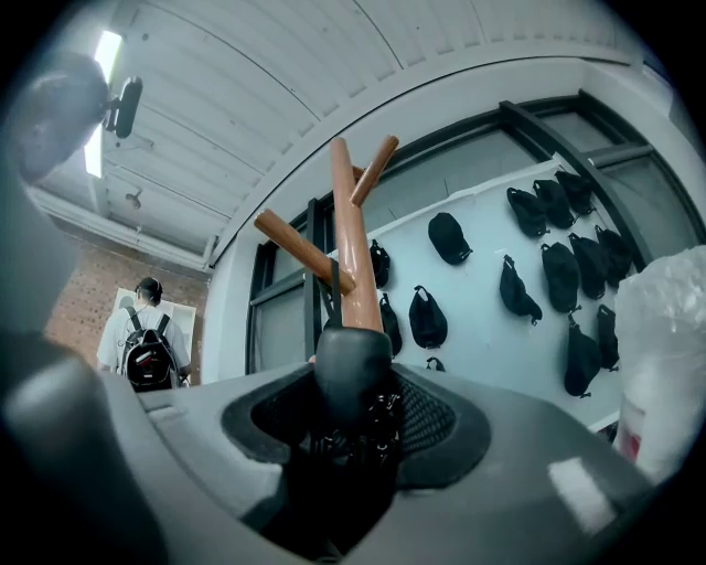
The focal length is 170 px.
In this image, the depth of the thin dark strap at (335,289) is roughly 0.11m.
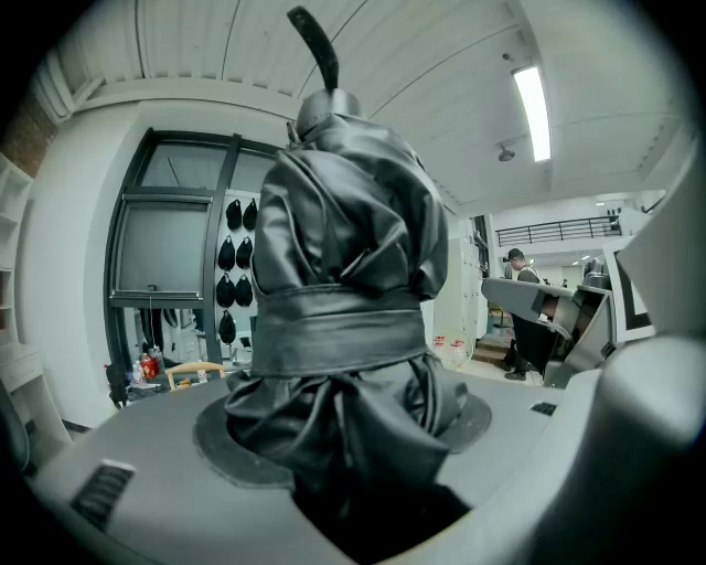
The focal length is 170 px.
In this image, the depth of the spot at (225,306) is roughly 1.13m.
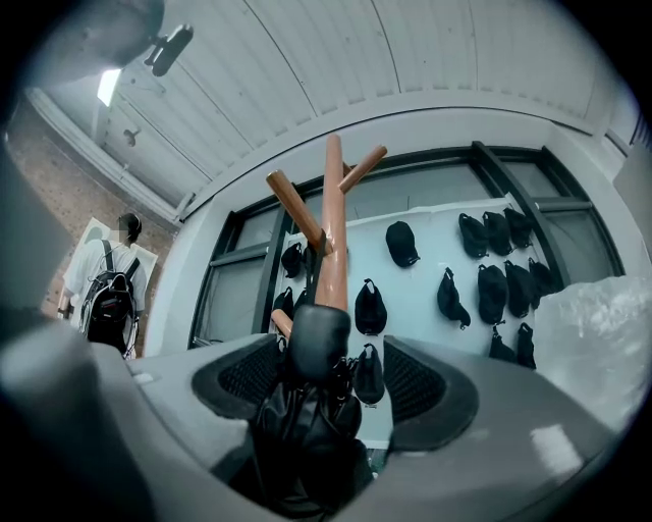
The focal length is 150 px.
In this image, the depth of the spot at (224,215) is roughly 1.63m.
